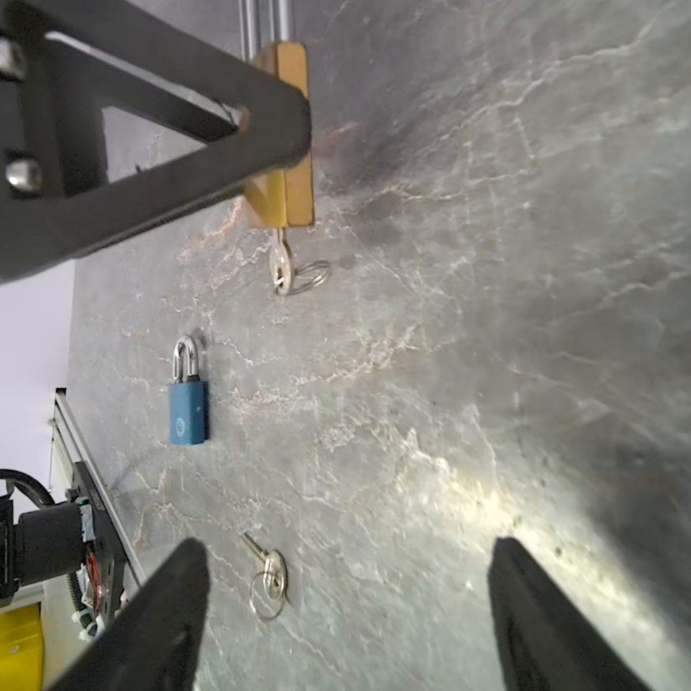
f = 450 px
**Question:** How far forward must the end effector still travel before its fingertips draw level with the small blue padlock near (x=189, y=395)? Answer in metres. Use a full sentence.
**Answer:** For the fingertips to be even with the small blue padlock near (x=189, y=395), the arm must advance 0.153 m.

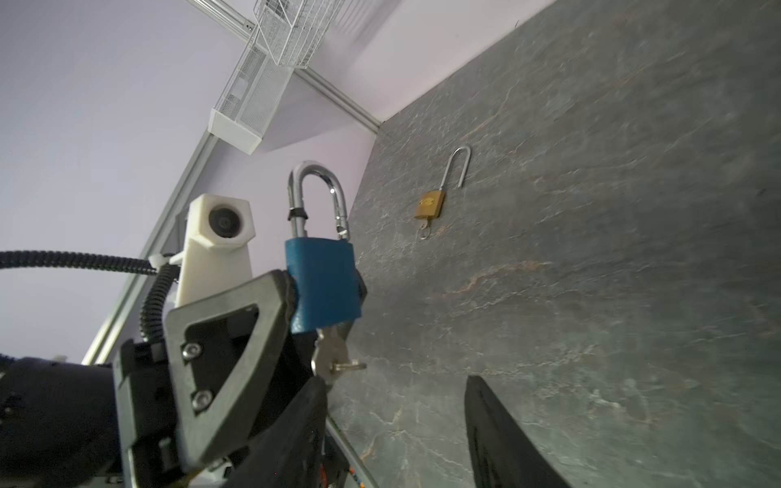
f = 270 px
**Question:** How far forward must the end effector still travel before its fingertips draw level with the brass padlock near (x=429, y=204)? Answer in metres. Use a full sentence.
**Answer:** For the fingertips to be even with the brass padlock near (x=429, y=204), the arm must advance 0.382 m.

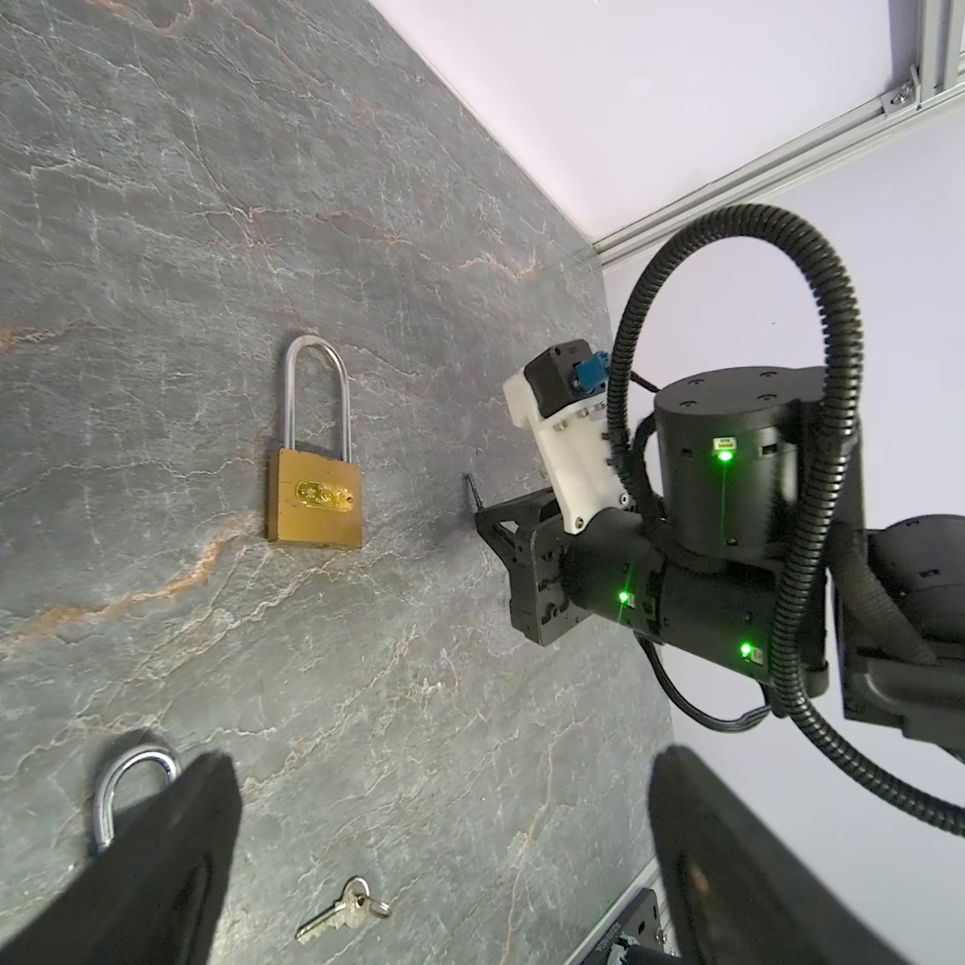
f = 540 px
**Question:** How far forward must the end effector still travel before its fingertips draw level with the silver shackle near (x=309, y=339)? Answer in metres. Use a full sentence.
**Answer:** For the fingertips to be even with the silver shackle near (x=309, y=339), the arm must advance 0.256 m.

